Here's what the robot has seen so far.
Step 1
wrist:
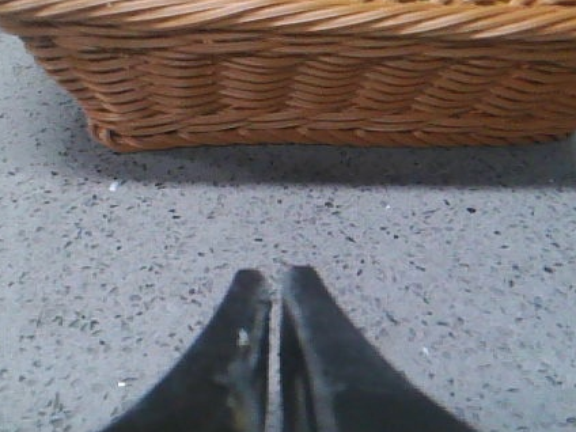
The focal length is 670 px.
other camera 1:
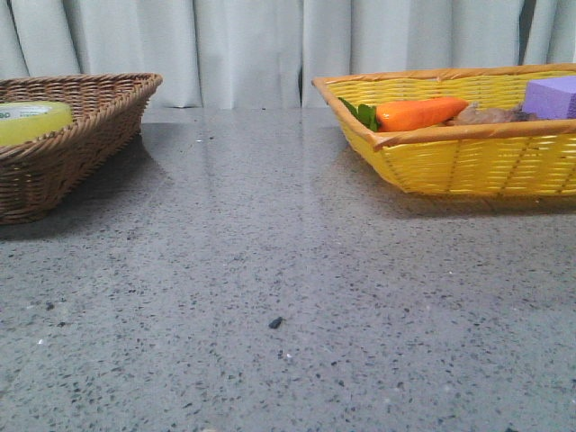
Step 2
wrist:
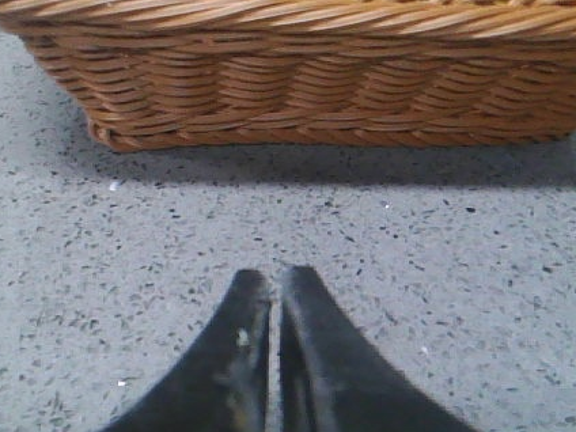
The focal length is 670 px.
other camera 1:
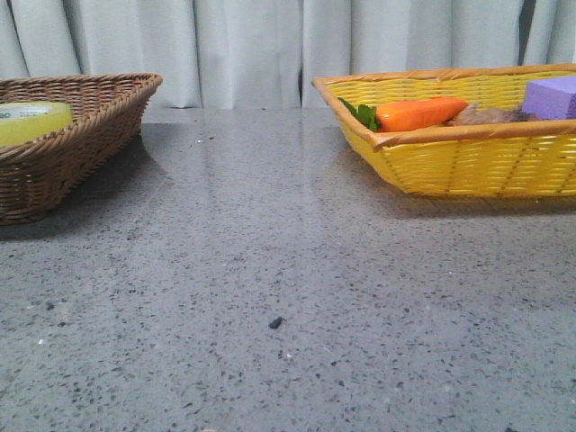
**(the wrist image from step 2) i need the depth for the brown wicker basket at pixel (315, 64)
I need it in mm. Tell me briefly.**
Maybe 192 millimeters.

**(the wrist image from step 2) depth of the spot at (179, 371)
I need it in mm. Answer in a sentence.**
I'd say 79 millimeters.

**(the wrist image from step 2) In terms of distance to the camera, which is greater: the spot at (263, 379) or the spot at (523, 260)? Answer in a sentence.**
I'd go with the spot at (523, 260).

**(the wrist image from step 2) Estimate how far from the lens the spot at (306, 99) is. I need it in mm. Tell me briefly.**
Somewhere near 211 millimeters.

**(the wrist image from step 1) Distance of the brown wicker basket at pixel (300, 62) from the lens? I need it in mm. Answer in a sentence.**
The brown wicker basket at pixel (300, 62) sits about 190 millimeters away.

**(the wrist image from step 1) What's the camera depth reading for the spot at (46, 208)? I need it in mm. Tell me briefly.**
About 206 millimeters.

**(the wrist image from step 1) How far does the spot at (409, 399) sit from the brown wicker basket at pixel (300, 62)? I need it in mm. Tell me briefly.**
Around 133 millimeters, point to point.

